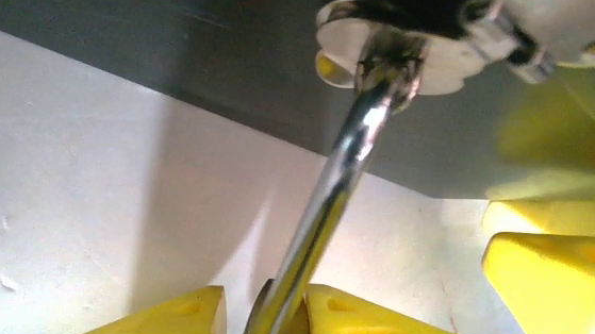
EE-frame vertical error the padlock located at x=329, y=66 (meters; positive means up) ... 0.06
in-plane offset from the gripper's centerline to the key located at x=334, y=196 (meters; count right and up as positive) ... [0.01, 0.04]
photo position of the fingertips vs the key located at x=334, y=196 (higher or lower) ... lower
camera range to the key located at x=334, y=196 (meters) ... 0.06
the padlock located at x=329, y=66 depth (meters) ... 0.06
